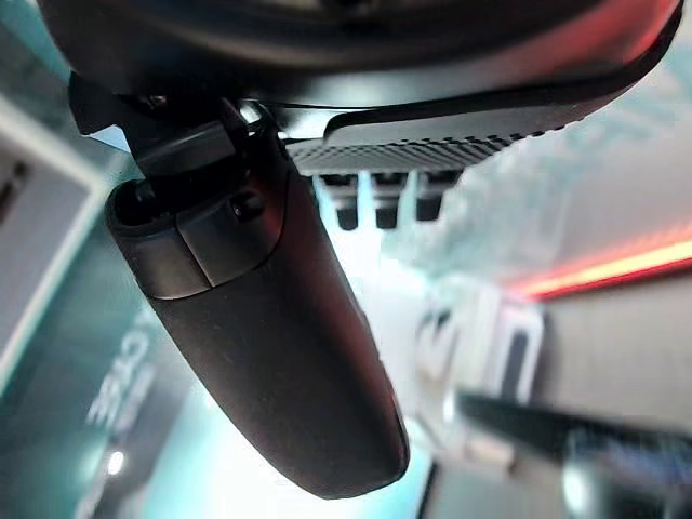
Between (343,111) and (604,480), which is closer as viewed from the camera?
(343,111)

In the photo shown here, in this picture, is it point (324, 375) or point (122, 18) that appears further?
point (324, 375)

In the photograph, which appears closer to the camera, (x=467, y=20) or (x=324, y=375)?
(x=467, y=20)

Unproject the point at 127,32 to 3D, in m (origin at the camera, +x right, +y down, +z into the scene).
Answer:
(-0.029, -0.032, 0.044)

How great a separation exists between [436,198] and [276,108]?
0.10 meters

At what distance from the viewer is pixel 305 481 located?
0.08 m

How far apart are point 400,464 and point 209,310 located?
0.199 feet

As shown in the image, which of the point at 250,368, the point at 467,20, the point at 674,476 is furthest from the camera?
the point at 674,476

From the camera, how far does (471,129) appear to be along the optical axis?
0.06 meters

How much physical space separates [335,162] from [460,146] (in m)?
0.03

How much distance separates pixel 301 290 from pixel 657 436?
27.6 cm

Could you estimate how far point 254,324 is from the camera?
0.203 ft

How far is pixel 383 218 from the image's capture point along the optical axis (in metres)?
0.19

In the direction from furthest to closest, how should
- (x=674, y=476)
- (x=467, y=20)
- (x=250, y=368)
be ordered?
(x=674, y=476) → (x=250, y=368) → (x=467, y=20)

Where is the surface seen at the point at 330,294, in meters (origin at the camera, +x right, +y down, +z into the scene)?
(-0.003, 0.005, 0.066)

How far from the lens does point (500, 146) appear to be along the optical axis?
7.4cm

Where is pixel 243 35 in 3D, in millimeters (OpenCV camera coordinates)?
(-14, -32, 44)

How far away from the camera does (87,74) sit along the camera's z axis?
0.165ft

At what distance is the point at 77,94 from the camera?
2.19 inches

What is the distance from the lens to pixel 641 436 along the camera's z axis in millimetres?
214

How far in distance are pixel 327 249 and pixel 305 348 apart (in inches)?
0.81

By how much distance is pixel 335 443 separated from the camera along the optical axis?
75 millimetres

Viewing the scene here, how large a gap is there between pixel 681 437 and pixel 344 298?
263 millimetres
